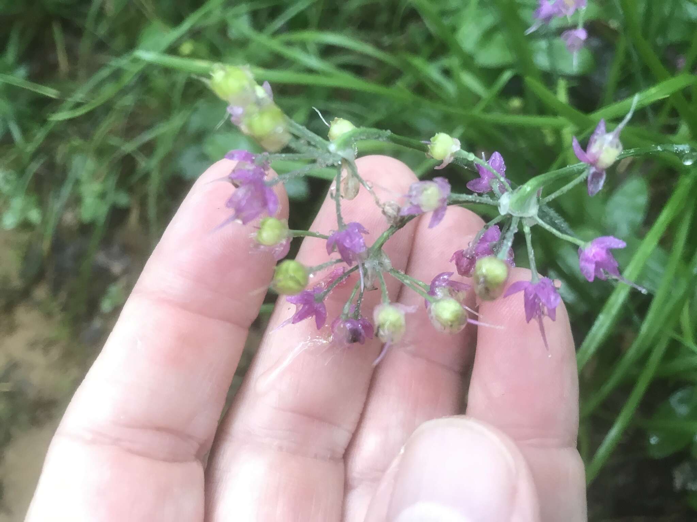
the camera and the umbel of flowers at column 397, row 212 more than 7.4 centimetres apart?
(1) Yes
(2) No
(1)
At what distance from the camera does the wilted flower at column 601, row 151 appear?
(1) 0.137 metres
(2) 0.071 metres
(1)
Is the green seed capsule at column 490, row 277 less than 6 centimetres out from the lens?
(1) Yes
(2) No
(2)
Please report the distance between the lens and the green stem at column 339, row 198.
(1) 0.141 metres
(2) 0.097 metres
(1)
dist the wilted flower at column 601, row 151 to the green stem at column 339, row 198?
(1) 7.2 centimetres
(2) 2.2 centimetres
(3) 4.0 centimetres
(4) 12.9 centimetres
(3)
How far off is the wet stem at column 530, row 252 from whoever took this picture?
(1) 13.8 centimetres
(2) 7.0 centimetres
(1)
